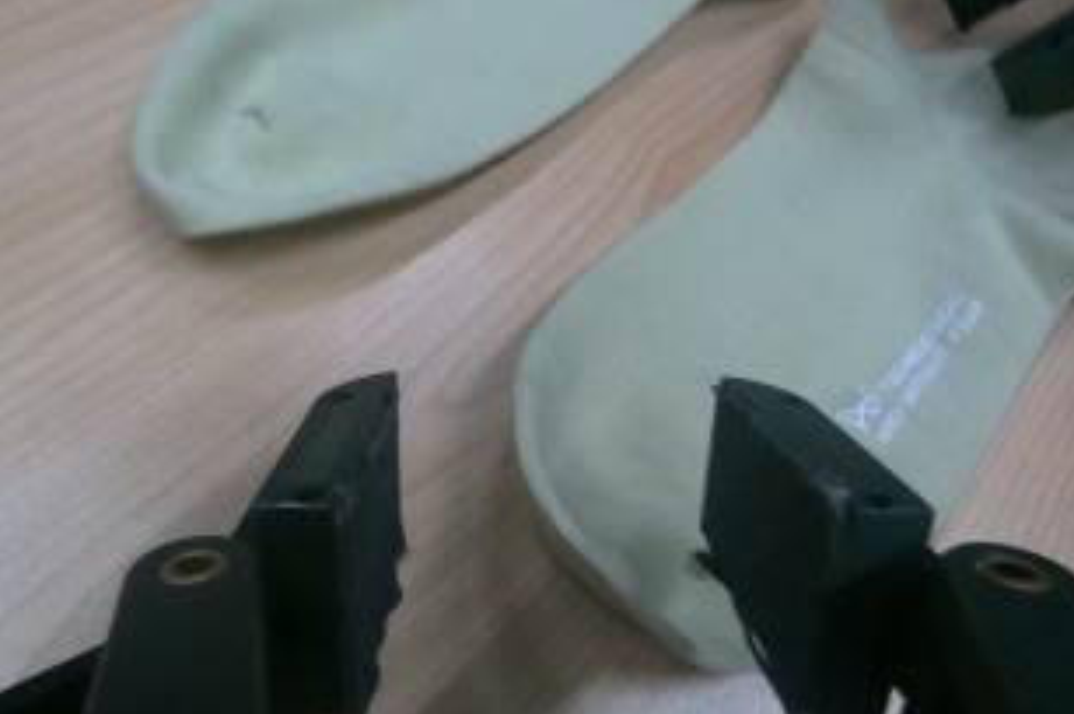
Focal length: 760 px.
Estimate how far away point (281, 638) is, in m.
0.074
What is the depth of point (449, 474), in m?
0.128
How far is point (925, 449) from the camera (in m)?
0.144
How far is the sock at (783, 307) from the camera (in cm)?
14.9
